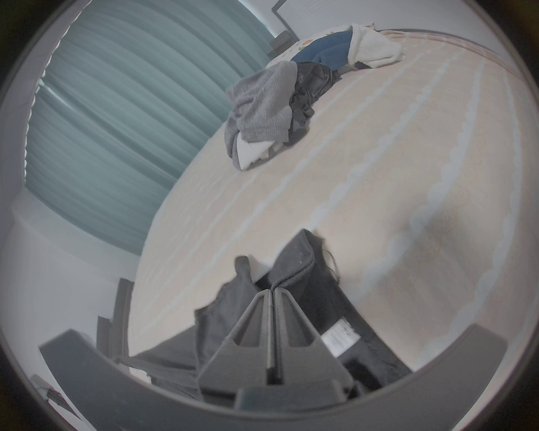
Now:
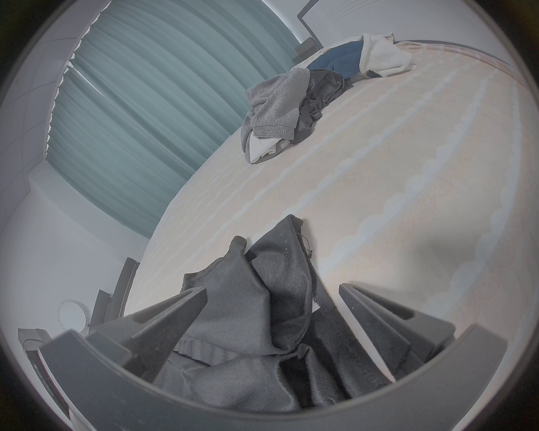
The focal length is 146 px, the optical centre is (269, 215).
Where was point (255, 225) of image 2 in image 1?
[262, 246]
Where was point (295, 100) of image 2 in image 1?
[285, 96]
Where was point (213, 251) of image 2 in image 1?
[216, 277]
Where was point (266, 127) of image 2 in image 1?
[257, 130]
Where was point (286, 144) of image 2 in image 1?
[279, 146]
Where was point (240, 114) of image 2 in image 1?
[217, 116]
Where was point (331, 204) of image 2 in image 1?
[351, 220]
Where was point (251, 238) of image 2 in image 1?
[259, 260]
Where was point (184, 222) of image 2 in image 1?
[175, 240]
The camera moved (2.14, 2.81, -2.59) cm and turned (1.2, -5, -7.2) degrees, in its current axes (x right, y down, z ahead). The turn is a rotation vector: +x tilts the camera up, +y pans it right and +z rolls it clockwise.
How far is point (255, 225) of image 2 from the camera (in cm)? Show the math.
Same point in image 1: (262, 246)
Lens distortion: small
Without the rotation = (262, 246) rotated by (-1.2, 5, 7.2) degrees = (271, 249)
Parallax in y = 249 - 225 = 24 px
Pixels from centre = 249 - 215 = 34 px
Depth = (focal length * move down - pixels from centre * move ahead) / parallax = (146 * 2.81 - 34 * (-2.59)) / 24 = (410.26 - (-88.06)) / 24 = 498.32 / 24 = 20.8 cm
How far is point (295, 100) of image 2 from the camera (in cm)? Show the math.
Same point in image 1: (285, 96)
Lens distortion: too large to triangulate
Depth by eye ≈ 23.9 cm
